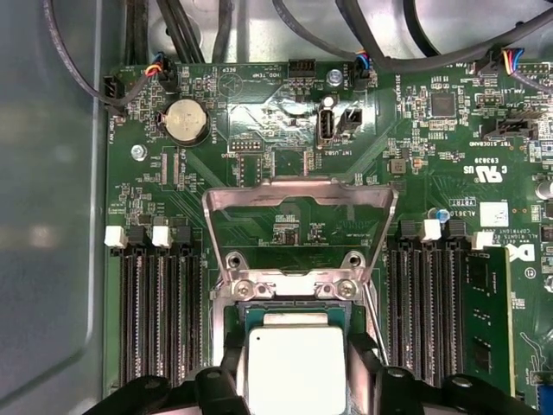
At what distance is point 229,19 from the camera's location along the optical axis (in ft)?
0.598

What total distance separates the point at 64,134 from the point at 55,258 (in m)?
0.050

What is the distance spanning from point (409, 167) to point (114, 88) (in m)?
0.144

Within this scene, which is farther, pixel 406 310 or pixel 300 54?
pixel 300 54

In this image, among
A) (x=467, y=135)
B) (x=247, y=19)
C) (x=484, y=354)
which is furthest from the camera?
(x=247, y=19)

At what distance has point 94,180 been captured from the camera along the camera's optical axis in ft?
0.520

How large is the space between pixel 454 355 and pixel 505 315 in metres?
0.038

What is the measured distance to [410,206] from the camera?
16.1 cm

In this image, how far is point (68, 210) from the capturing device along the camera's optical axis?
0.141 metres

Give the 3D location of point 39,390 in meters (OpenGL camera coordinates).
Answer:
(-0.085, -0.064, -0.122)

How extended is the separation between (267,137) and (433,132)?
79mm

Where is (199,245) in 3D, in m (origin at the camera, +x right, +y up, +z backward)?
(-0.037, -0.016, -0.161)

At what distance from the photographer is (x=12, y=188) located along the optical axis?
0.111 m

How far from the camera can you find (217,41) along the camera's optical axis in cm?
18.0

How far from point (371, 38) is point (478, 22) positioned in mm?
88

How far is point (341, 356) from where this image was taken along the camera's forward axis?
0.145m

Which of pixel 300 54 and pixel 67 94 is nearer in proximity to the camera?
pixel 67 94

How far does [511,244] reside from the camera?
15.9 cm

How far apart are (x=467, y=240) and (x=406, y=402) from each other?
0.086 metres

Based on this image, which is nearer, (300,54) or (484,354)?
(484,354)

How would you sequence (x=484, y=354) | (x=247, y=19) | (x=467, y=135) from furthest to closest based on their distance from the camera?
(x=247, y=19) → (x=467, y=135) → (x=484, y=354)

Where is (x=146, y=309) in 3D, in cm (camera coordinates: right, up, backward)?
(-6.0, -4.5, -15.8)

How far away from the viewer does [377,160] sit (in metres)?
0.162
